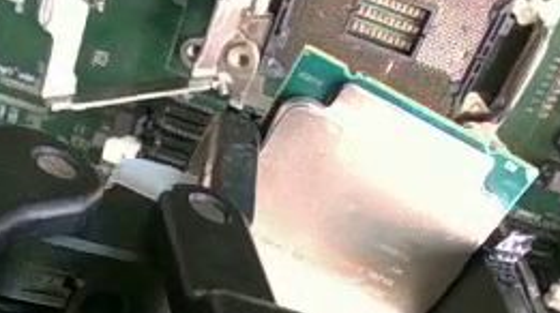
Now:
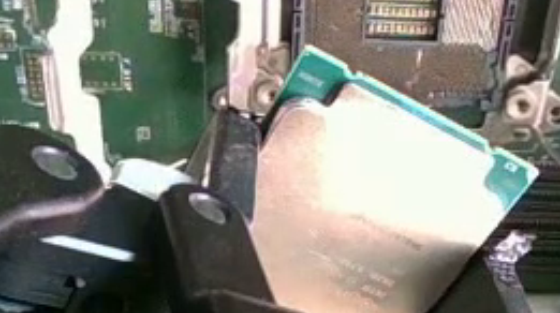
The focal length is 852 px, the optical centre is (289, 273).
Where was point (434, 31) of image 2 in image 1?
[411, 46]
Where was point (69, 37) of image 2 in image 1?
out of view
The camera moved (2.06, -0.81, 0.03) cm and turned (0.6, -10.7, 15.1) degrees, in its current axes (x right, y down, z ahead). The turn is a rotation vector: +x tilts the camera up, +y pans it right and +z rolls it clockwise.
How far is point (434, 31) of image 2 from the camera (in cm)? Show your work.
Match in image 1: (411, 46)
Lens distortion: small
With the camera's turn undone = (411, 46) rotated by (-0.6, 10.7, -15.1) degrees = (511, 1)
Disparity in x = 511 - 434 = 77 px
Pixels from centre = 511 - 289 = 222 px
Depth = (focal length * move right - pixels from centre * move ahead) / disparity = (852 * 2.06 - 222 * 0.03) / 77 = (1755.12 - 6.66) / 77 = 1748.46 / 77 = 22.7 cm
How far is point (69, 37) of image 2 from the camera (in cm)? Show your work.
Match in image 1: out of view, so can't triangulate
Depth by eye ≈ 17.7 cm
